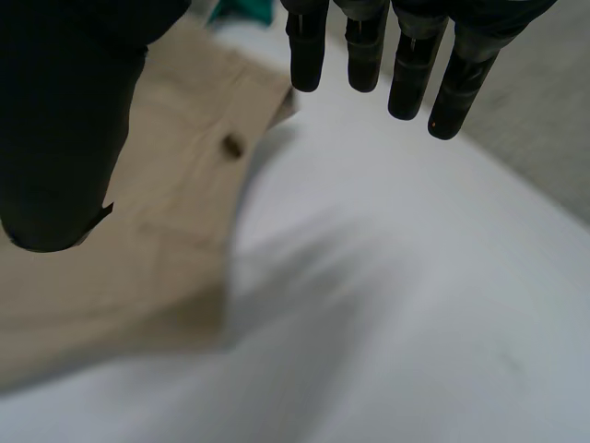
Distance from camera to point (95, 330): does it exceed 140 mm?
yes
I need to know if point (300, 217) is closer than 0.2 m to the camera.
no
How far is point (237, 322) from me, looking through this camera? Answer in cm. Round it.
23
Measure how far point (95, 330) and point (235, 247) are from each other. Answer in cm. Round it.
10
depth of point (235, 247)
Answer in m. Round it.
0.27
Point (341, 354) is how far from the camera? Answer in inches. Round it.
9
